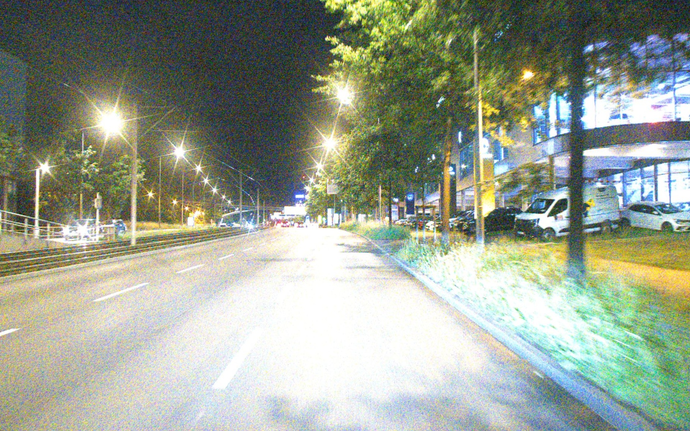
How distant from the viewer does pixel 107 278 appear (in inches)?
600

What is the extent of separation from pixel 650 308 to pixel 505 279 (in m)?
3.13

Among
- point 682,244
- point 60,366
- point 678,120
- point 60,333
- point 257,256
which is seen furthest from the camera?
point 678,120

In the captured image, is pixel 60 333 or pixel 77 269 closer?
pixel 60 333

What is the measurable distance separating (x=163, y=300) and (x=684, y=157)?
1697 inches

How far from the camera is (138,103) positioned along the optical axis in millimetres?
35758

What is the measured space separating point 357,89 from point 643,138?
21.9 meters

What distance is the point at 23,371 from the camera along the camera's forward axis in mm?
6319

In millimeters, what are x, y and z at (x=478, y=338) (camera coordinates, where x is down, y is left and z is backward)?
(1494, -1702, -8272)

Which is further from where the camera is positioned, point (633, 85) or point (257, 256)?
point (257, 256)

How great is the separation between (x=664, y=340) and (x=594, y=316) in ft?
2.64

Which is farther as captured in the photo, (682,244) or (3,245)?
(3,245)

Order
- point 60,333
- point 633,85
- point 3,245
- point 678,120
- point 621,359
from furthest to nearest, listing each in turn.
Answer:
1. point 678,120
2. point 3,245
3. point 633,85
4. point 60,333
5. point 621,359

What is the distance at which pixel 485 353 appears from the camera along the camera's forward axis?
739 cm

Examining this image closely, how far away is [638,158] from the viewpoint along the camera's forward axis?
162 ft

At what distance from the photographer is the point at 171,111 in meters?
35.7

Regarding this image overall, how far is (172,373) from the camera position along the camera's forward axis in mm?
6278

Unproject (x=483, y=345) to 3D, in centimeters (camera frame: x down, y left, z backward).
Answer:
(149, -165, -775)

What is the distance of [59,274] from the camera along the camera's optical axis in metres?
16.3

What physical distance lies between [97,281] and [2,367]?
8.43m

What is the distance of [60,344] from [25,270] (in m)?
11.2

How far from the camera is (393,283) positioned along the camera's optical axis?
15.0 metres

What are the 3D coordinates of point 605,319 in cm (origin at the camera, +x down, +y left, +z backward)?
(106, -281, -698)
